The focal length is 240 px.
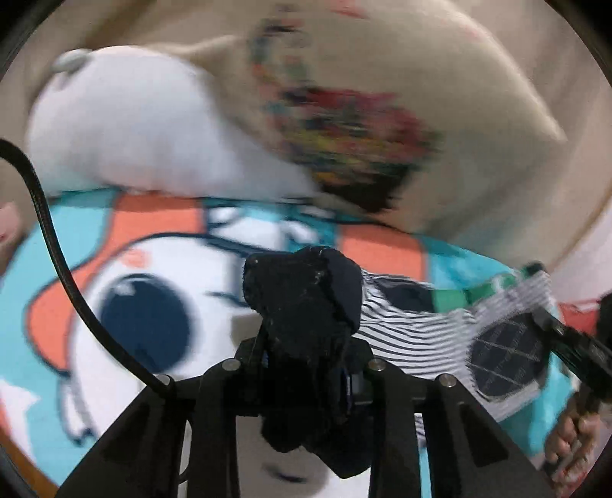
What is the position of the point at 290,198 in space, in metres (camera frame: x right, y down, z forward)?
(-0.016, -0.070, 0.276)

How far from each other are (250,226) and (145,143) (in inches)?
5.75

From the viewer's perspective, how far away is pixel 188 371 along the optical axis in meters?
0.147

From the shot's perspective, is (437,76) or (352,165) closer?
(437,76)

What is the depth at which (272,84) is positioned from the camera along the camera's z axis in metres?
0.160

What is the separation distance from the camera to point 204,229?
0.236 meters

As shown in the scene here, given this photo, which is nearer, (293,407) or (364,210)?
(293,407)

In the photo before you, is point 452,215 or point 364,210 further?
point 452,215

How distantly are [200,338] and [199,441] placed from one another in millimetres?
139

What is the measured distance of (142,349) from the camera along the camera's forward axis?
14.4cm

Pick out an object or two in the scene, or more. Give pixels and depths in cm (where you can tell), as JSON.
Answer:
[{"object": "teal cartoon blanket", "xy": [153, 268], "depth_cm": 19.2}, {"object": "pants", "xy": [413, 330]}, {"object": "white plush toy", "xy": [134, 126], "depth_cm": 15.0}, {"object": "floral cream pillow", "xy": [383, 115], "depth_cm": 15.5}]

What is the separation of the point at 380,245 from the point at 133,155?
0.299 metres

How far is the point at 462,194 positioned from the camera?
0.228 metres

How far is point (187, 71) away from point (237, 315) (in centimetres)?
24.1

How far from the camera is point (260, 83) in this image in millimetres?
164

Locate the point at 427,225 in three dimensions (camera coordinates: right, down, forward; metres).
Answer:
(0.184, -0.048, 0.317)

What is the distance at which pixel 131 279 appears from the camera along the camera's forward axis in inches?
6.97

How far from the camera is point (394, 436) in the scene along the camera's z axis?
0.044m
